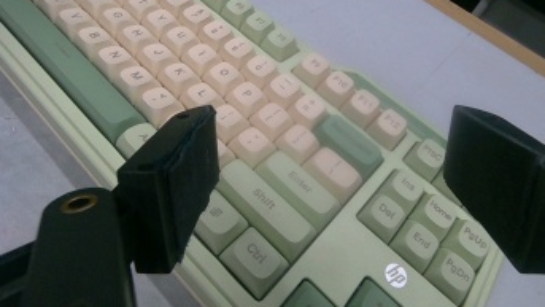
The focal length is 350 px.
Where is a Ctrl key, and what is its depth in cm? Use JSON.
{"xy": [256, 264], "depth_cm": 13.2}
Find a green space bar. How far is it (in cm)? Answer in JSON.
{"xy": [115, 115], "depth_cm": 15.8}
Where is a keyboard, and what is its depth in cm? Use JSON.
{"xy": [126, 38], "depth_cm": 19.1}
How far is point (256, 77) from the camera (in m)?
0.194
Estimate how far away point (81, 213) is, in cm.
6.1
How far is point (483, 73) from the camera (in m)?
0.334
